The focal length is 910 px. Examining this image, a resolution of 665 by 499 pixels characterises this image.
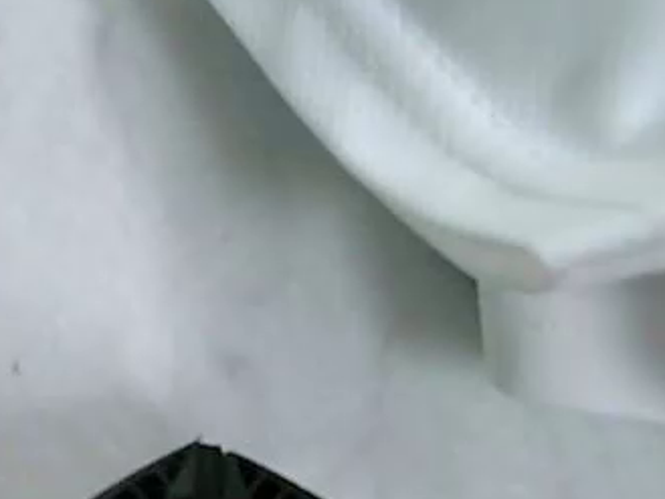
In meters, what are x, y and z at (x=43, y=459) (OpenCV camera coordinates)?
(-0.046, 0.033, 0.141)

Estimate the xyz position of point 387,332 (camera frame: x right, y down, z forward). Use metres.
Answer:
(0.009, 0.013, 0.147)

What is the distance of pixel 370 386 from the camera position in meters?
0.14

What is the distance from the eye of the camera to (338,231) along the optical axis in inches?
5.93

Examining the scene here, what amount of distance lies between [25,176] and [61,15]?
0.03 m

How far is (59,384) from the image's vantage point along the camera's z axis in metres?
0.14

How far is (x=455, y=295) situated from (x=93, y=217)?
6.1cm

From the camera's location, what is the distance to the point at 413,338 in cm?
14.7

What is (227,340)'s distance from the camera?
0.479ft

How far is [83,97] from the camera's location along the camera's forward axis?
0.15 metres

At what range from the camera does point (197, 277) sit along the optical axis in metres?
0.15

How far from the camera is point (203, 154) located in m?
0.15

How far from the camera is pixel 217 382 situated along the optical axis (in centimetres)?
14.5

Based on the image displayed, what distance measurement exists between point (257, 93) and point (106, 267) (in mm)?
38

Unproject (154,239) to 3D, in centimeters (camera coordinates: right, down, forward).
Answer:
(-2.9, -0.2, 14.9)

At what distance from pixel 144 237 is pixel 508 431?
66 millimetres

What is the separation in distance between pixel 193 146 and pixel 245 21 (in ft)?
0.08
